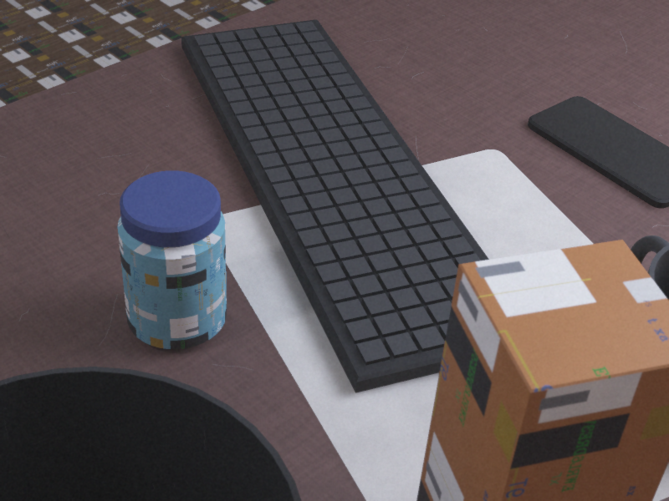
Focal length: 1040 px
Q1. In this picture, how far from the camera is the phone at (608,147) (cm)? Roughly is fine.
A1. 85 centimeters

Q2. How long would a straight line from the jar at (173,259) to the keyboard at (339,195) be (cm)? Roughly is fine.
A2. 19 centimeters

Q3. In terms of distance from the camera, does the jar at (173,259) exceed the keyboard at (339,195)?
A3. no

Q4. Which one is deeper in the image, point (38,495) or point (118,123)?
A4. point (118,123)

